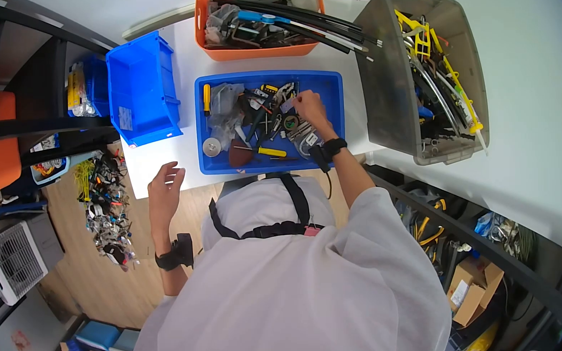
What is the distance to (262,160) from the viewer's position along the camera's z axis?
69.5 centimetres

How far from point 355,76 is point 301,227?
0.55m

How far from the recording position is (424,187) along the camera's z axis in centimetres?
98.6

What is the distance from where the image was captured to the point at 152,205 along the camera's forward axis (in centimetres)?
36.9

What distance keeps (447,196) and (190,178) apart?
123.4 centimetres

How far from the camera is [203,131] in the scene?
0.62 meters

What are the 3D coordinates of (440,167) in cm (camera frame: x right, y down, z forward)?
(67.5, -2.5, 75.4)

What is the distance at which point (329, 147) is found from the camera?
0.51m

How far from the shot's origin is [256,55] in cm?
57.7

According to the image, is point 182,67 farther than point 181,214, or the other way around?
point 181,214

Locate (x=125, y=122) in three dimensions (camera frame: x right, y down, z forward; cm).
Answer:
(-49.3, -16.4, 55.8)

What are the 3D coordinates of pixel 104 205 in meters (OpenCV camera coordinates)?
(-1.361, 0.251, 1.292)

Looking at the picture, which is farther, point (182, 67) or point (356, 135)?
point (356, 135)

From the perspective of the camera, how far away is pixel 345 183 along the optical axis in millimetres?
470

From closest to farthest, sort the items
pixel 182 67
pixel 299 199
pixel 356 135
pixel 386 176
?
pixel 299 199 < pixel 182 67 < pixel 356 135 < pixel 386 176

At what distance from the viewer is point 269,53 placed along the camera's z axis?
0.57 m

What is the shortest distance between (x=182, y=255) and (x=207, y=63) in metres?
0.56

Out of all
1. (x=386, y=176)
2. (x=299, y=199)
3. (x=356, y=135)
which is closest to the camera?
(x=299, y=199)

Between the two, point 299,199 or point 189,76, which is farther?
point 189,76

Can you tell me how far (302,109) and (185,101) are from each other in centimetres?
38.7

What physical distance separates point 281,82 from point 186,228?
1.31m

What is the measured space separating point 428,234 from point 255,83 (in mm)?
1144

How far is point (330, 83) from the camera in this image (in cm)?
62.3
